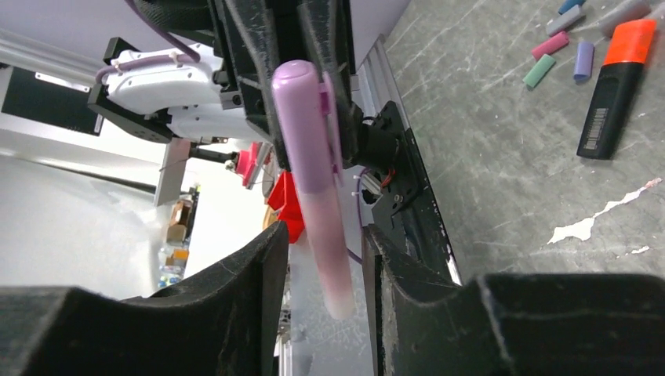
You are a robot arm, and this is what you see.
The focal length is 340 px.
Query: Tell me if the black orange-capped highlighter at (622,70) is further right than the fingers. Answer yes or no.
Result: Yes
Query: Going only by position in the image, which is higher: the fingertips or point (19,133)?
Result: Point (19,133)
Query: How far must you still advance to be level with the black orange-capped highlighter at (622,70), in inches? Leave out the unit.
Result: 5.9
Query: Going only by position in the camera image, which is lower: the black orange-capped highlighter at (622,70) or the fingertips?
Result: The fingertips
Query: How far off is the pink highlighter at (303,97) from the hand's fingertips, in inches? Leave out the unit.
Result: 2.6
